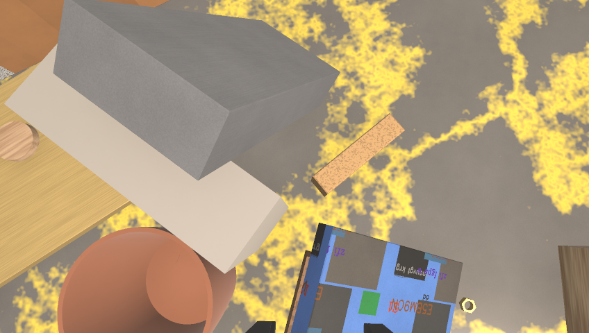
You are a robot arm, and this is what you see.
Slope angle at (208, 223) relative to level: 0 degrees
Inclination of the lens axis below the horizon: 81 degrees
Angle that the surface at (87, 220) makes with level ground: 0 degrees
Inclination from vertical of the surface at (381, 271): 56 degrees
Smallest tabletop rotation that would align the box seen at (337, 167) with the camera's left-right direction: 39 degrees
